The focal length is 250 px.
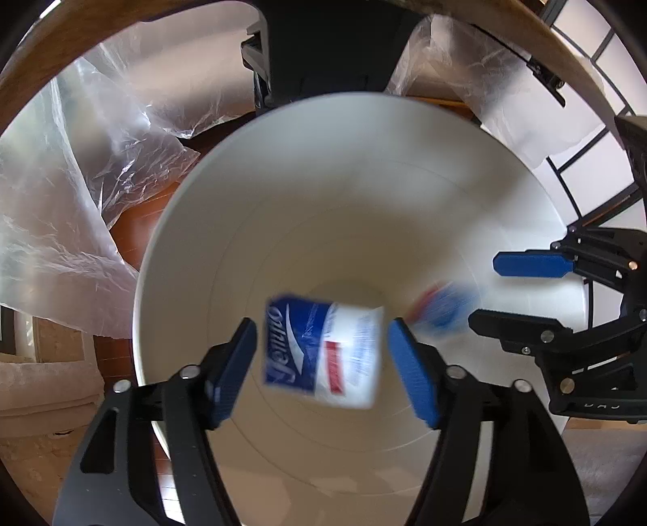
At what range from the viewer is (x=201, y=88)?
36.9 cm

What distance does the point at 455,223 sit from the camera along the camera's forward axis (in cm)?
16.7

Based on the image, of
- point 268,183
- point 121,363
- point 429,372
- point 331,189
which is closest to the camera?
point 429,372

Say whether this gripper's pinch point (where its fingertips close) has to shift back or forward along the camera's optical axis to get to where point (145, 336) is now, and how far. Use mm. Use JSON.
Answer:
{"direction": "back", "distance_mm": 53}

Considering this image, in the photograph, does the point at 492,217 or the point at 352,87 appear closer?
the point at 352,87

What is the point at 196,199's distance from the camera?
91 millimetres

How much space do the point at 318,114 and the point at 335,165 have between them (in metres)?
0.035

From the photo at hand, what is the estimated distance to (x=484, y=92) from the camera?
284 mm

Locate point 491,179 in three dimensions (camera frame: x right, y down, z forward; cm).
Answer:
(11.3, -5.6, 13.0)

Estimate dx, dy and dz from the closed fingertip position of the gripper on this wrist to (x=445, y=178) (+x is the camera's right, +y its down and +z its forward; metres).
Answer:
(0.083, -0.092, 0.014)

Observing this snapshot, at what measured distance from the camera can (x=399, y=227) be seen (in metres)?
0.179

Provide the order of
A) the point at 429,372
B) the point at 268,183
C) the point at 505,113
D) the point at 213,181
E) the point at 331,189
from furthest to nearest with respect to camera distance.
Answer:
1. the point at 505,113
2. the point at 331,189
3. the point at 268,183
4. the point at 213,181
5. the point at 429,372

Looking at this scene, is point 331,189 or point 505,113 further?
point 505,113

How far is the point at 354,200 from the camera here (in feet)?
0.522

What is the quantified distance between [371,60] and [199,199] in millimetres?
103

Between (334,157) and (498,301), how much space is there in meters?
0.173

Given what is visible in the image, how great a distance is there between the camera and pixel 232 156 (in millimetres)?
96

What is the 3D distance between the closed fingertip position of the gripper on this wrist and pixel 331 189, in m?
0.083

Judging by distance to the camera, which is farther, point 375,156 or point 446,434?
point 375,156

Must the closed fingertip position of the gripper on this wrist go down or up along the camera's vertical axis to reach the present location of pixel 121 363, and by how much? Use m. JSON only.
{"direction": "down", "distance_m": 0.330}

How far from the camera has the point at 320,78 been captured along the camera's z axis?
3.60 inches

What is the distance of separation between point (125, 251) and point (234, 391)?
976 mm

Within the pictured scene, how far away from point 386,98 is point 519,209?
0.385 feet

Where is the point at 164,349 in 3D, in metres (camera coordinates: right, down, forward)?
(-0.068, 0.037, 0.087)

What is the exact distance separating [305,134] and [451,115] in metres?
0.084

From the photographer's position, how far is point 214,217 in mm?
106

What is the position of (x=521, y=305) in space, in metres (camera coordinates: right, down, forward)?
(0.163, 0.033, 0.151)
